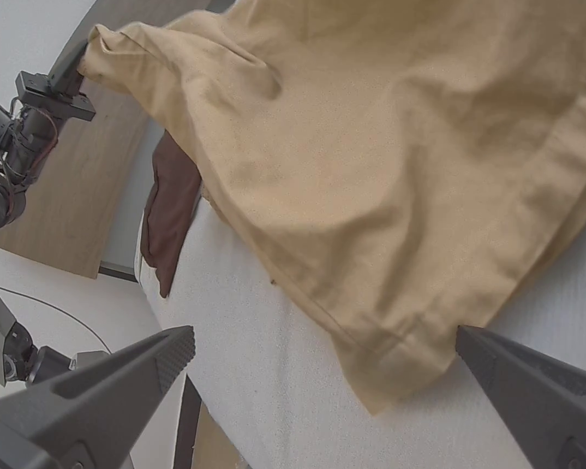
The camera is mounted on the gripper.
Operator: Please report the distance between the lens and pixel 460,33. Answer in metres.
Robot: Roughly 0.088 m.
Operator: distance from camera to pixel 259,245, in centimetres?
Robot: 11.4 cm.
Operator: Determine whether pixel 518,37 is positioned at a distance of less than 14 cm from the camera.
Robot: Yep
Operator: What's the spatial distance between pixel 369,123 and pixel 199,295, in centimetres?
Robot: Best guess: 31.6 cm.
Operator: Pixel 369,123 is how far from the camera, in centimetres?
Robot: Roughly 11.8 cm from the viewpoint.
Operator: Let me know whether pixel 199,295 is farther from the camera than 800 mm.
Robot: Nope
